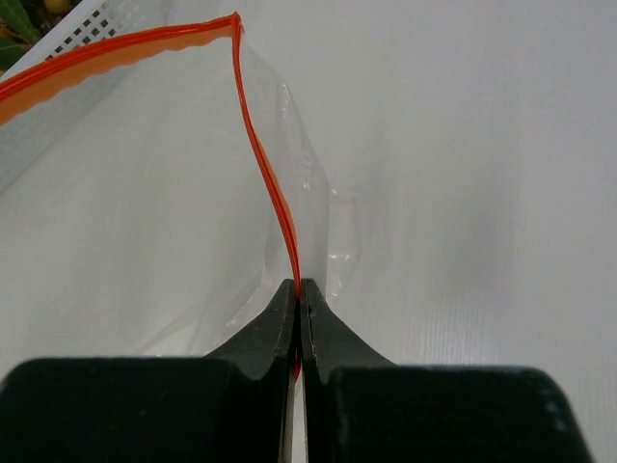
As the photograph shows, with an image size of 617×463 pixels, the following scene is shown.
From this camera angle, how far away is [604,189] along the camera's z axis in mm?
308

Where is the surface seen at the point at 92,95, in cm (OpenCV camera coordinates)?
(-21.8, -14.1, 37.6)

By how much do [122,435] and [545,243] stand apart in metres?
0.345

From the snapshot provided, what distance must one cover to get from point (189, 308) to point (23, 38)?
285 millimetres

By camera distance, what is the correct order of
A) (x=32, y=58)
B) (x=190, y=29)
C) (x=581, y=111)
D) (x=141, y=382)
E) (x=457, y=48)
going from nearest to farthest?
(x=141, y=382) < (x=32, y=58) < (x=581, y=111) < (x=457, y=48) < (x=190, y=29)

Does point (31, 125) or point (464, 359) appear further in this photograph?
point (31, 125)

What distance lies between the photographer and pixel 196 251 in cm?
34.5

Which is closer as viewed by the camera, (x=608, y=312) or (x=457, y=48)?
(x=608, y=312)

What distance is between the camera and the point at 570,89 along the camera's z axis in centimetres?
33.0

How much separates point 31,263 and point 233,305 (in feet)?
0.695

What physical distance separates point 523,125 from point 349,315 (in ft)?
0.739

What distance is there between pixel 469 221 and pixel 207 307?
0.779ft

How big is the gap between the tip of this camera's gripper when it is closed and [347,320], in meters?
0.176

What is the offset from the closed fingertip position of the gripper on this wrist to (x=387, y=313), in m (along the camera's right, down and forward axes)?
(0.068, 0.045, 0.161)

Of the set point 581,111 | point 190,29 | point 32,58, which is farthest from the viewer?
point 190,29

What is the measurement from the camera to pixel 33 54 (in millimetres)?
286

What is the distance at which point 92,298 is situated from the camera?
34.9cm

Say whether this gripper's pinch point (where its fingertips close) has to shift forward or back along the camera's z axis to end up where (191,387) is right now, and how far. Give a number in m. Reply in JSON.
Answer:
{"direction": "back", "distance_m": 0.117}

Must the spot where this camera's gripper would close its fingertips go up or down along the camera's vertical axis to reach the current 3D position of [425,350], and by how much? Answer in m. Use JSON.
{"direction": "down", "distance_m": 0.072}

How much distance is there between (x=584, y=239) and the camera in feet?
0.988

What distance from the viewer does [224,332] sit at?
0.325 metres

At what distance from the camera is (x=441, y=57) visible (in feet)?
1.159

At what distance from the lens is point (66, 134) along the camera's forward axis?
390 mm

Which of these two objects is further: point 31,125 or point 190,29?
point 190,29

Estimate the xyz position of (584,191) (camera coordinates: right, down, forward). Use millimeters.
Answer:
(229, -36, 309)

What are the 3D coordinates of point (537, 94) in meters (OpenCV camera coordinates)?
(0.204, -0.125, 0.333)

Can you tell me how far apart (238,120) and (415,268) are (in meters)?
0.218
